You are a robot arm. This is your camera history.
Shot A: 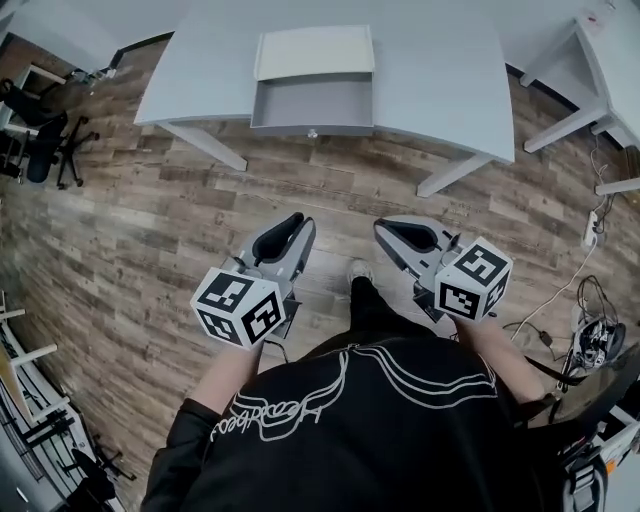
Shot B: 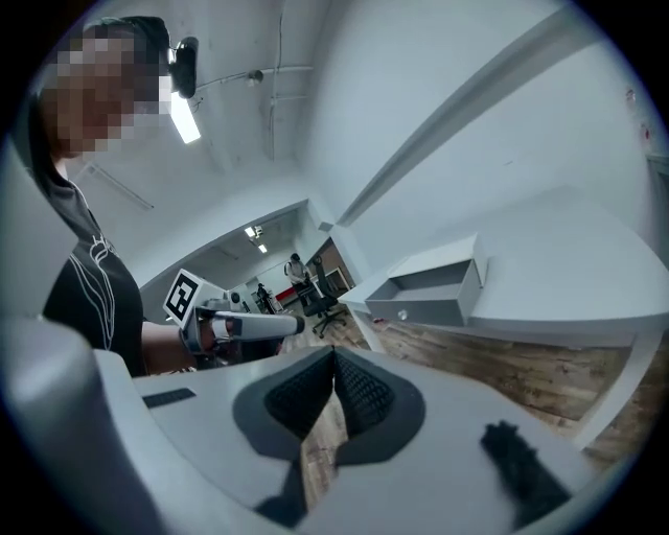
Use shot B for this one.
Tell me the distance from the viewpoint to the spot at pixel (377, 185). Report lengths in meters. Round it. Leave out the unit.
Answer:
1.6
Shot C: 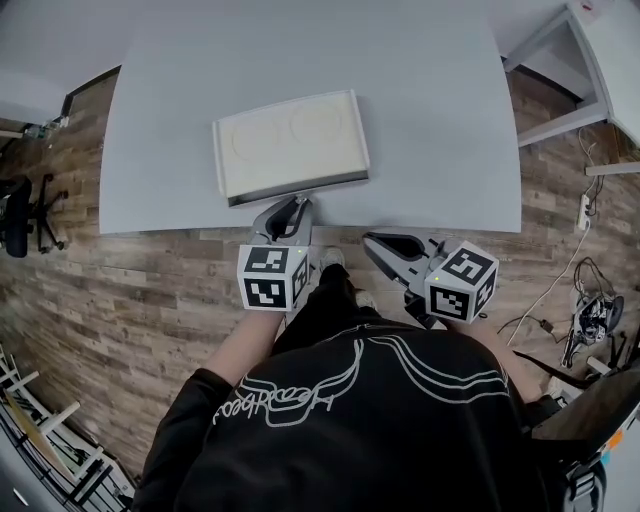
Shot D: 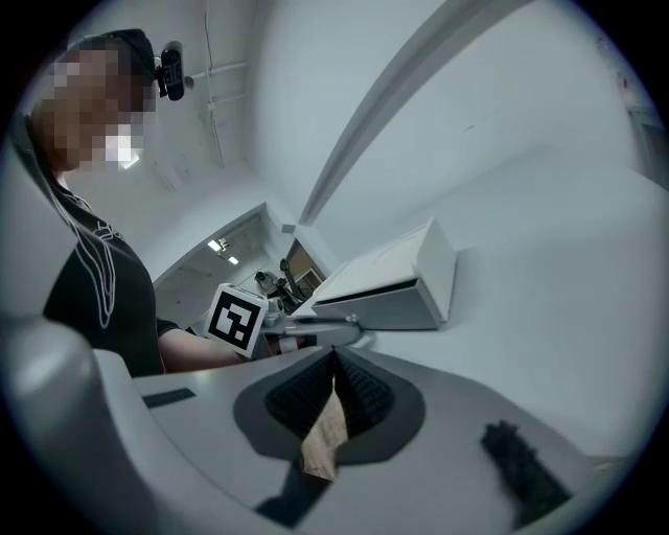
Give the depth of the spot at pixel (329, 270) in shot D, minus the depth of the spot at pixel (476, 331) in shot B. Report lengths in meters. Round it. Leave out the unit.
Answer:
2.3
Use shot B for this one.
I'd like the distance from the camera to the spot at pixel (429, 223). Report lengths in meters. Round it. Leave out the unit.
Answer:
1.2
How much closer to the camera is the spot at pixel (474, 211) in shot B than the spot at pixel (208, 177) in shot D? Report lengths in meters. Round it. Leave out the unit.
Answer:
1.1
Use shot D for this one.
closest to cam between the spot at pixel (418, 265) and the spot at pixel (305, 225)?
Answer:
spot at pixel (418, 265)
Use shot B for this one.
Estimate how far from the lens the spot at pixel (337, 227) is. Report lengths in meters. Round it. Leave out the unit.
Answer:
2.6
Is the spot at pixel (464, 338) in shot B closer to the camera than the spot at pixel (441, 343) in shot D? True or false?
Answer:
False
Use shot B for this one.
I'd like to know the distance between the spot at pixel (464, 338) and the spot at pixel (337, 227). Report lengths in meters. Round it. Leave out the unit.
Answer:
2.2
